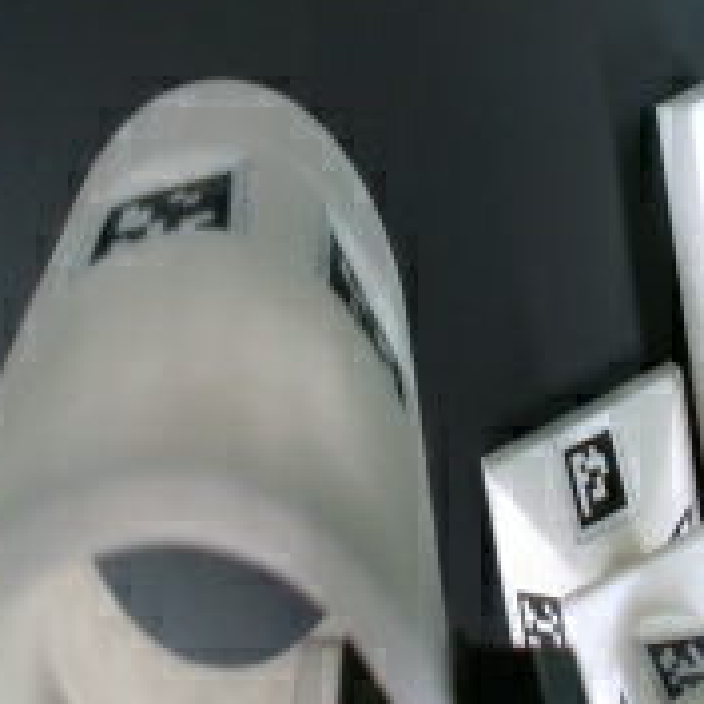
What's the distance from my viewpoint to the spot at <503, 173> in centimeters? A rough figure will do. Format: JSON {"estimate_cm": 26}
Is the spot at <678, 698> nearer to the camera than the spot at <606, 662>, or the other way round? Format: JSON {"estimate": "spot at <678, 698>"}
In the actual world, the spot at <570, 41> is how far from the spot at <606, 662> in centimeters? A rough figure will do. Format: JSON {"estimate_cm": 14}
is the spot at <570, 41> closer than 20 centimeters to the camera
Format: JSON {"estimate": false}
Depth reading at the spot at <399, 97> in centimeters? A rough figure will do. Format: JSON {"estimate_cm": 26}
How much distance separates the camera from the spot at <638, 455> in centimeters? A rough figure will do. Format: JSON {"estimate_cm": 26}
